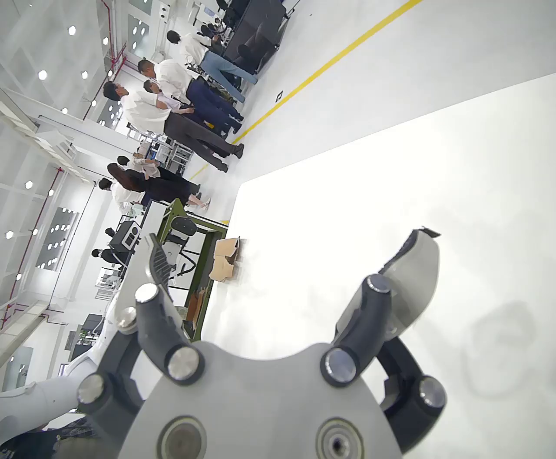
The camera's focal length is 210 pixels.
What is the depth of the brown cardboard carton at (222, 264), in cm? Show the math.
Actual size ≈ 13.5 cm
Edges: (219, 281), (228, 239)
Size in pixels = √((228 - 219)² + (281 - 239)²) = 43 px
Distance from the camera = focal length × actual size / size in pixels = 210 × 13.5 / 43 = 65.9 cm
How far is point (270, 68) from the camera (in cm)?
302.2
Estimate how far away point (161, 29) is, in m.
4.83
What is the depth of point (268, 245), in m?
0.55
